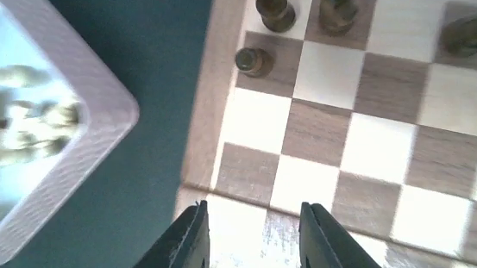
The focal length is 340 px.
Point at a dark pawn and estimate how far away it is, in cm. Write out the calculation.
Position in the image: (274, 7)
Opposite edges: (261, 16), (289, 2)
Apparent size = sqrt((289 - 261)^2 + (16 - 2)^2) = 31 px
Physical size: about 1.3 cm
Depth = focal length * physical size / apparent size = 340 * 1.3 / 31 = 14.3 cm
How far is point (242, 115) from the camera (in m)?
0.179
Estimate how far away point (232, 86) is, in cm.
18.0
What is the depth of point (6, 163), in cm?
22.6
